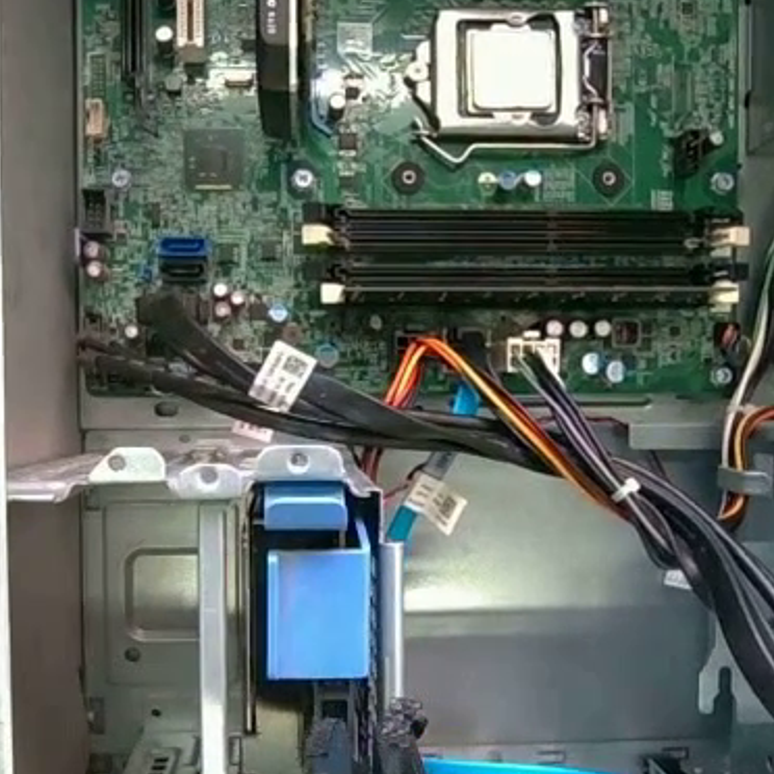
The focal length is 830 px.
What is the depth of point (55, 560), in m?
0.28
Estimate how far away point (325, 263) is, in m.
0.30
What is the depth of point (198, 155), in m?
0.30
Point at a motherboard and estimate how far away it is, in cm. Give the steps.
Pixel: (365, 136)
Edges: (82, 160), (737, 160)
Apparent span = 737 − 82 = 655 px
Actual span ≈ 24.5 cm
Depth = focal length × actual span ÷ apparent span = 830 × 24.5 ÷ 655 = 31.0 cm
